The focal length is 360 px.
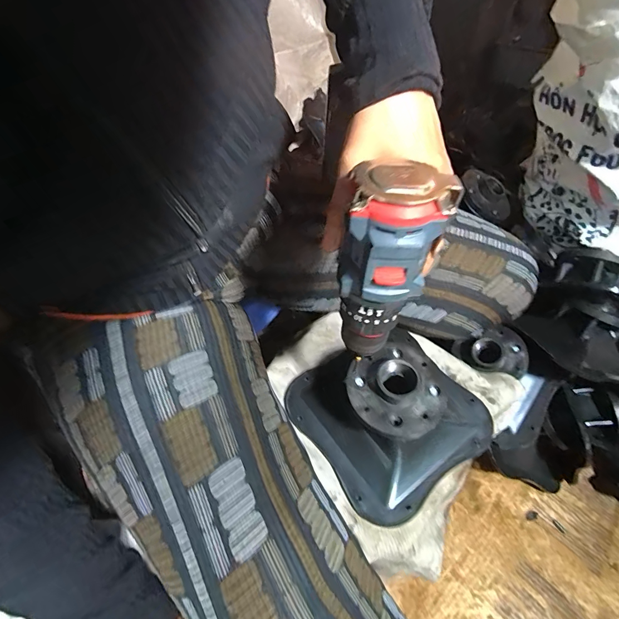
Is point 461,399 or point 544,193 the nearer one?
point 461,399

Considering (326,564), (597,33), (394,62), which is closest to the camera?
(394,62)

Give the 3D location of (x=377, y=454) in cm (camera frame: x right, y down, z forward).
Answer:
(7.1, 15.0, 37.5)

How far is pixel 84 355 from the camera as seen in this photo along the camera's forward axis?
0.327 meters

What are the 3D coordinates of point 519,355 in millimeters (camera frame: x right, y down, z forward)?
(291, 65, 503)

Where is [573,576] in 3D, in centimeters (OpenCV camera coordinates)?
(37.9, 38.4, 52.0)

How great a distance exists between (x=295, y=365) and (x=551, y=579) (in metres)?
0.486

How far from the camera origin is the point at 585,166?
494 millimetres

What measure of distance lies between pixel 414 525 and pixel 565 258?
486mm

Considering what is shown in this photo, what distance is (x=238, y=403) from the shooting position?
1.044 feet

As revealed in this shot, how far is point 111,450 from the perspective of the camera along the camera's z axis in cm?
29.6

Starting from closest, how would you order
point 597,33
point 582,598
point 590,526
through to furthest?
point 597,33, point 582,598, point 590,526

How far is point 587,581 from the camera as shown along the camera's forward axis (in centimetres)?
51.6

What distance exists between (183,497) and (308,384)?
0.662 ft

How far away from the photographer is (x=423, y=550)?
36.0cm

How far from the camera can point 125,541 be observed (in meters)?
0.378

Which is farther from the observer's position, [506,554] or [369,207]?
[506,554]

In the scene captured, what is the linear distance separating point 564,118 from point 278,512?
1.973 feet

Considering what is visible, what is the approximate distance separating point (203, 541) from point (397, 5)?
38.2 centimetres

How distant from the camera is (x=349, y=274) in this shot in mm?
239

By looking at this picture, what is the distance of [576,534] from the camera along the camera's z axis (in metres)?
0.557

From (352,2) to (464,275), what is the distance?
0.912ft
